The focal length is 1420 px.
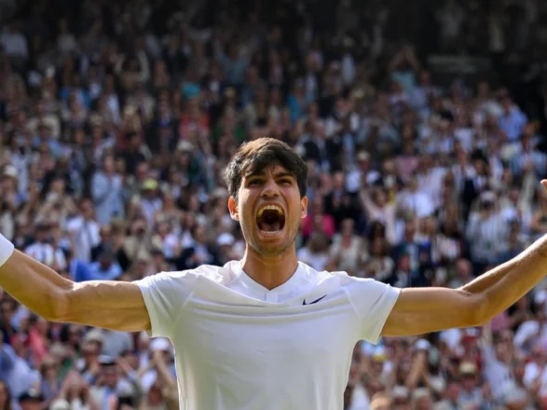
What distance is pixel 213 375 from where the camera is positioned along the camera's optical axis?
14.9 ft

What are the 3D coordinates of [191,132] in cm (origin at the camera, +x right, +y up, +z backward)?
(-97, 86, -1690)

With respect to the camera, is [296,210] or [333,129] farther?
[333,129]

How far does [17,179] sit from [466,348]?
4955 mm

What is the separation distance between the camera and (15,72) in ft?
59.7

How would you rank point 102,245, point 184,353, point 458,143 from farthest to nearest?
point 458,143 → point 102,245 → point 184,353

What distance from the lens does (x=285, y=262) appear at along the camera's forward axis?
15.6 feet

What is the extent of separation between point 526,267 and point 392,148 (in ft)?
42.4

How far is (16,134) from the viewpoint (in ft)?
52.4

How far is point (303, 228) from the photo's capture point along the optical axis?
15.7 meters

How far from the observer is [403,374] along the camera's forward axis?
1318 centimetres

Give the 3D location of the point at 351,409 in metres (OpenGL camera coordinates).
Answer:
(0.69, -1.81, -12.60)

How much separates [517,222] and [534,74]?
502 centimetres

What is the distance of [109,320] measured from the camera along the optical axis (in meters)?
4.60

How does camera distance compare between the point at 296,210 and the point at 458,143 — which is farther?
the point at 458,143

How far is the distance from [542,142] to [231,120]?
413cm

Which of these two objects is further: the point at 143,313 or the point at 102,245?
the point at 102,245

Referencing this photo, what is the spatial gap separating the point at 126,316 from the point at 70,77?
13.6 meters

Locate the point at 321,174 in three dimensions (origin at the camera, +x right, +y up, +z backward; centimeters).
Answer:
(54, 34, -1621)

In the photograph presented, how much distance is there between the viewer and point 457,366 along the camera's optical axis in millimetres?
13621

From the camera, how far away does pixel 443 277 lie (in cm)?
1507

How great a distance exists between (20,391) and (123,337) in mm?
1169

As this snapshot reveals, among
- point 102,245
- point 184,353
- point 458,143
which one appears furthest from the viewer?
point 458,143
